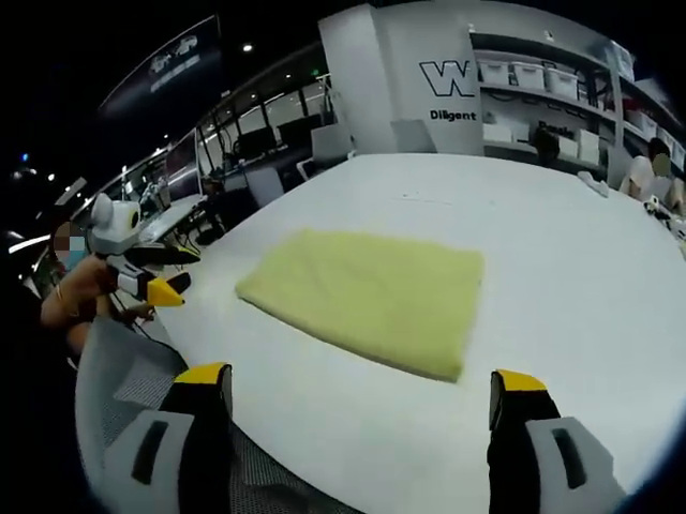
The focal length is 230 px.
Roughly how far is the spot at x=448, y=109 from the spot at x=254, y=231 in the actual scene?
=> Around 252.7 cm.
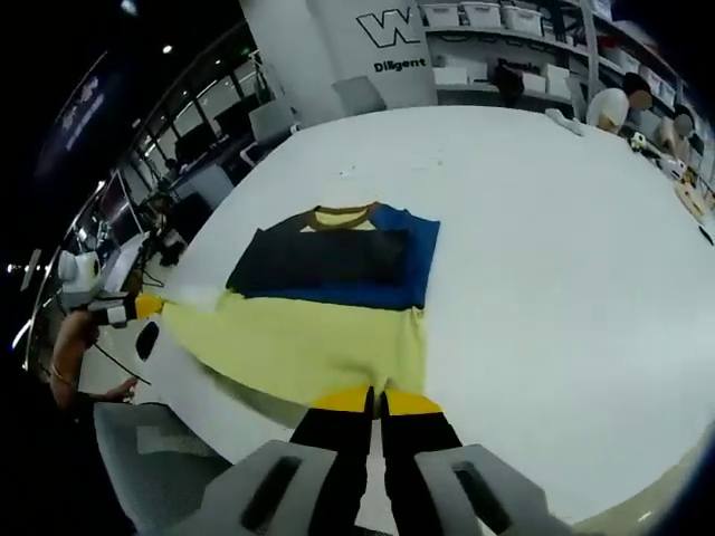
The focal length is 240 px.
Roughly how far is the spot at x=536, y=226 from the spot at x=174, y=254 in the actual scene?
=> Around 343.2 cm.
